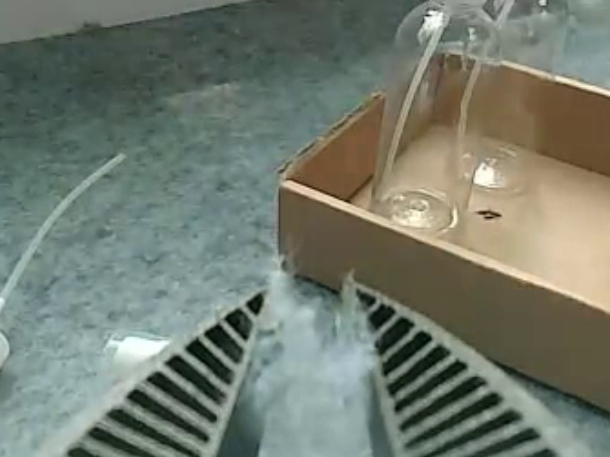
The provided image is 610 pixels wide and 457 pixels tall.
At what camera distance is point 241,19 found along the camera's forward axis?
0.513 metres

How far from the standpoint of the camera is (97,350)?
0.291 m

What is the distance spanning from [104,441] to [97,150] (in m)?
0.306

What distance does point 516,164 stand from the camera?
1.298ft

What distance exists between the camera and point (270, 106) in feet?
1.413

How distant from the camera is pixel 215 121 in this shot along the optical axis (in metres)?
0.416

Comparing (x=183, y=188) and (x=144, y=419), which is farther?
(x=183, y=188)

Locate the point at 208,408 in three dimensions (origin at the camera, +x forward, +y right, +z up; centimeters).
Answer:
(10.5, -1.2, -2.2)

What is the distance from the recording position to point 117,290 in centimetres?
31.6

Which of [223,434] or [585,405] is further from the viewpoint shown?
[585,405]

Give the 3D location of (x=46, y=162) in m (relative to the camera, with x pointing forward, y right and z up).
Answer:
(0.378, -0.118, 0.030)

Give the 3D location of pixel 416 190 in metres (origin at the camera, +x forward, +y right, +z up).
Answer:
(0.370, 0.050, 0.017)

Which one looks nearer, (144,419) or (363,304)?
(144,419)

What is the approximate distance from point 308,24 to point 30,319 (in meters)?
0.286

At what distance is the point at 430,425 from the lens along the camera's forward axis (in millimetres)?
100

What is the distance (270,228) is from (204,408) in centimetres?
24.5

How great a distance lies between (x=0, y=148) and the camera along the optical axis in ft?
1.265

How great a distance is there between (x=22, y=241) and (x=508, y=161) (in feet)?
0.739

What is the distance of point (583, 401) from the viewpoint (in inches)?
11.15

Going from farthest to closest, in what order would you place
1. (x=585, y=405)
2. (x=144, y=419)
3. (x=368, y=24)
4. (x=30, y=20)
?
(x=368, y=24)
(x=30, y=20)
(x=585, y=405)
(x=144, y=419)

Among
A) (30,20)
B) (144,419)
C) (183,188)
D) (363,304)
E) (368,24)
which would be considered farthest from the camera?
(368,24)

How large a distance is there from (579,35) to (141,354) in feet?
1.262
